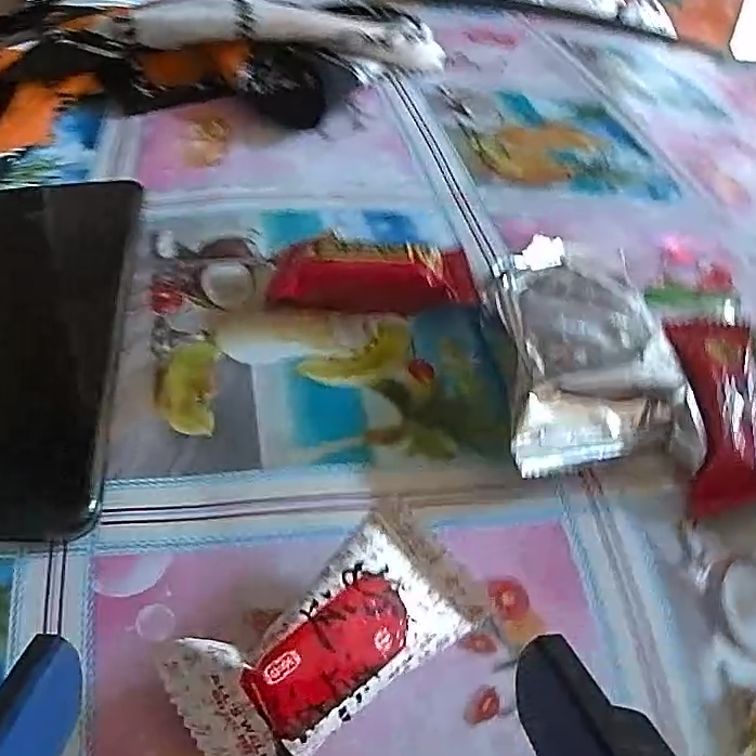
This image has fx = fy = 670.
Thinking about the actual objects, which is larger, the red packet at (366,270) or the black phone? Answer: black phone
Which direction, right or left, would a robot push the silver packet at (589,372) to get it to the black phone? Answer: left
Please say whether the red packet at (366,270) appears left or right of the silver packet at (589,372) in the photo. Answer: left
